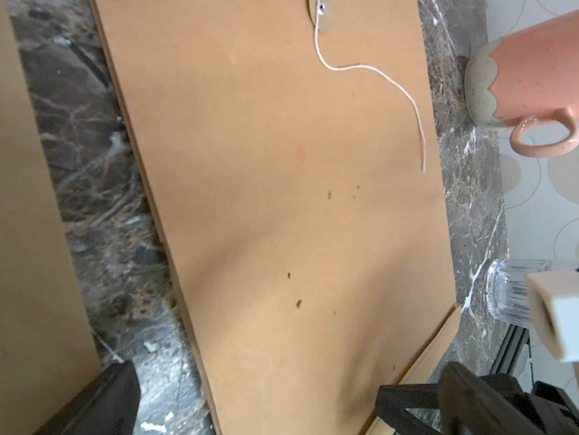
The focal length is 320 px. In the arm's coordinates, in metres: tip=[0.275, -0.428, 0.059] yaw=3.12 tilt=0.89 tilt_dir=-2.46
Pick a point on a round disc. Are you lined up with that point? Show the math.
Round disc: at (323, 23)
Going straight down, the gripper lands at: (212, 341)
Gap right in the picture: about 0.066 m
Gap up in the picture: about 0.147 m
Picture right, in the arm's axes = (cos(yaw), sin(yaw)) = (cos(3.12), sin(3.12)) = (-1.000, 0.022)
Picture up, in the arm's axes = (-sin(yaw), cos(yaw)) = (-0.022, -1.000)
Move = gap right * picture right + gap up * picture up = 0.066 * (-1.000, 0.022) + 0.147 * (-0.022, -1.000) = (-0.069, -0.146) m
Target = tip + move = (0.275, -0.428) + (-0.069, -0.146) = (0.206, -0.574) m
Distance to move = sqrt((-0.069)^2 + (-0.146)^2) = 0.161 m
Lined up (within 0.02 m)? 0.161 >= 0.02, so no
